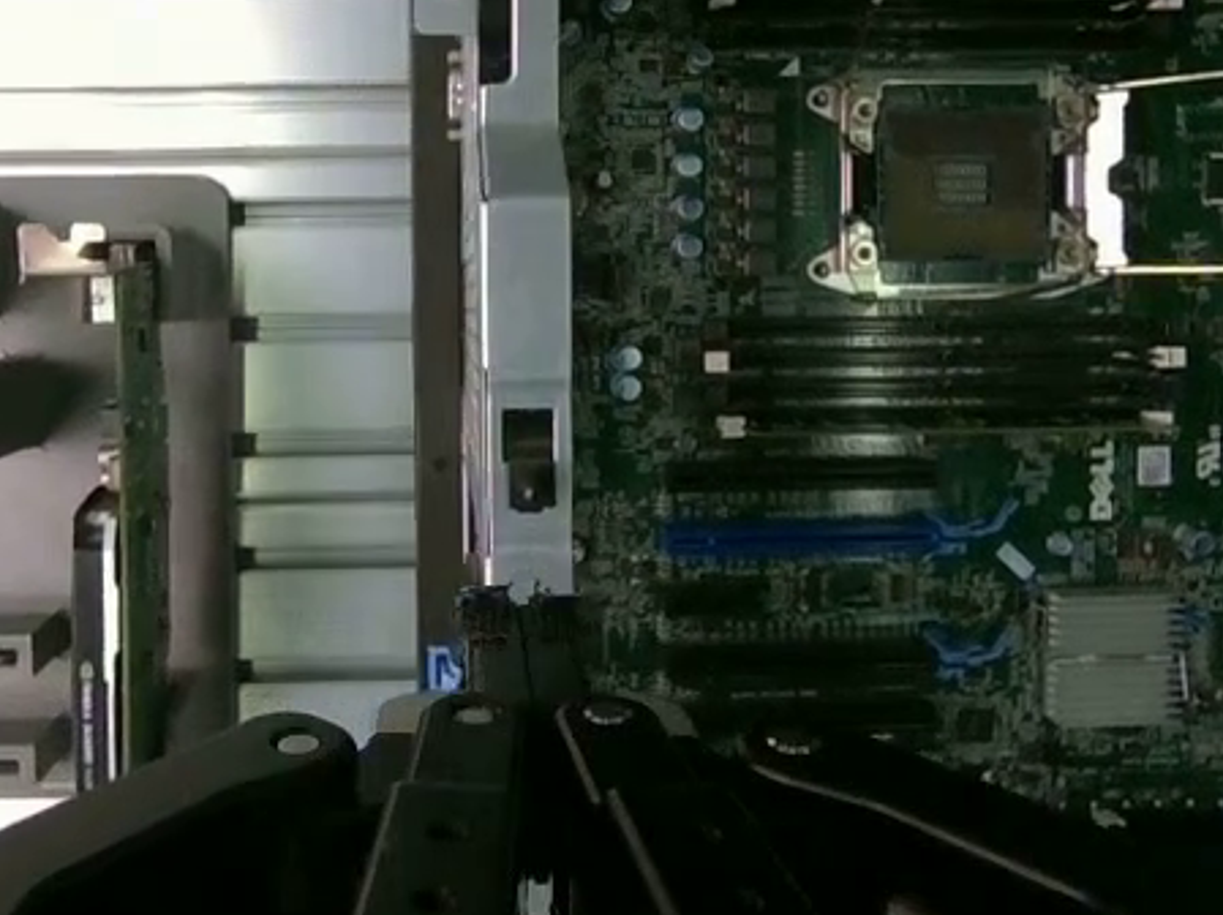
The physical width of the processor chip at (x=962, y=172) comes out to 0.056 meters.
